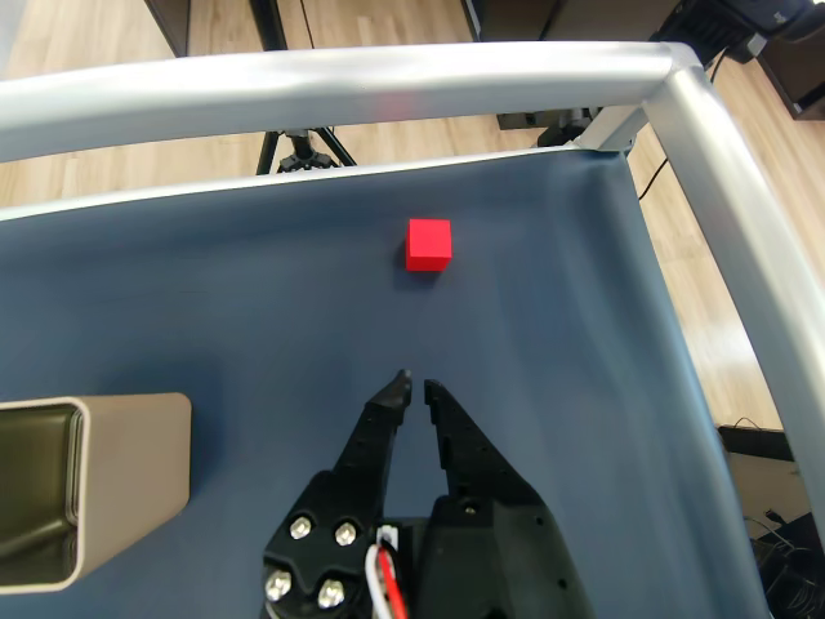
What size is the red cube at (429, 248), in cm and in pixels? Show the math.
True size ≈ 3.9 cm
Endpoints: (429, 219), (429, 271)
Size in pixels = 271 − 219 = 52 px
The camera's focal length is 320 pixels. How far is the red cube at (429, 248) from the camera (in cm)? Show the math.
Depth = focal length × true size ÷ size in pixels = 320 × 3.9 ÷ 52 = 24.0 cm
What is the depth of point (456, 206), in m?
0.28
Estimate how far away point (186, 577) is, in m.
0.20
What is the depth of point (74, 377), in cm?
21.2
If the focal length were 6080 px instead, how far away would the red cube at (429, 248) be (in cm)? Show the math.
Depth = focal length × true size ÷ size in pixels = 6080 × 3.9 ÷ 52 = 456.0 cm
